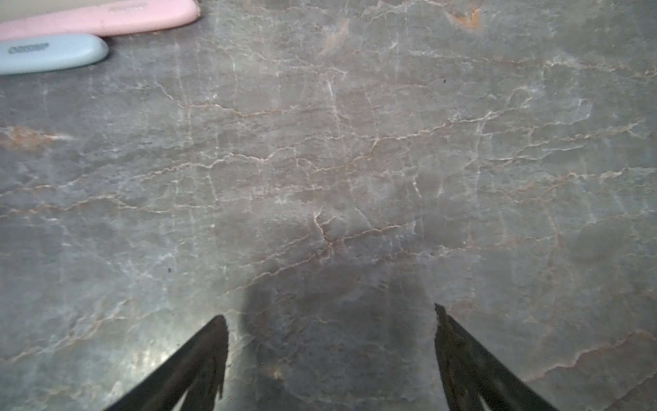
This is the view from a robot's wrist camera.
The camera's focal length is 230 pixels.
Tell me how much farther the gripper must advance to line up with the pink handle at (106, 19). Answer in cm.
Approximately 7.8cm

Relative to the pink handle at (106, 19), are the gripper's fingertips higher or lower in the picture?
Lower

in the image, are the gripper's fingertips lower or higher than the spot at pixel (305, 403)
Higher

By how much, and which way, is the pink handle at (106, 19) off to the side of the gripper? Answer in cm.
Left: 11.4cm

